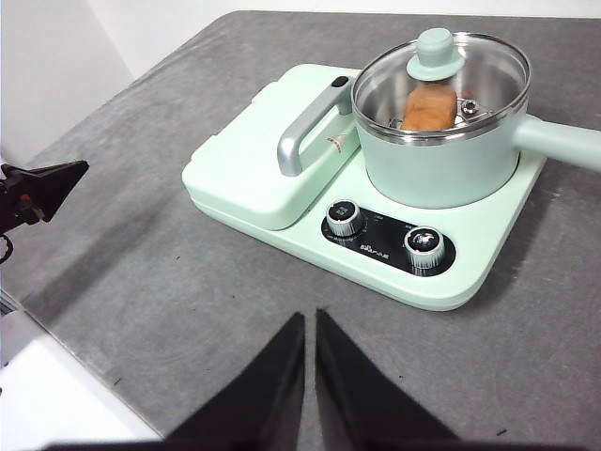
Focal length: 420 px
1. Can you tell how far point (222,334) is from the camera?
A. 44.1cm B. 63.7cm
A
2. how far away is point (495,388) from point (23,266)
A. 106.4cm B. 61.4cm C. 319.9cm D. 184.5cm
B
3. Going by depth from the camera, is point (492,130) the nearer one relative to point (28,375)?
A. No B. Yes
B
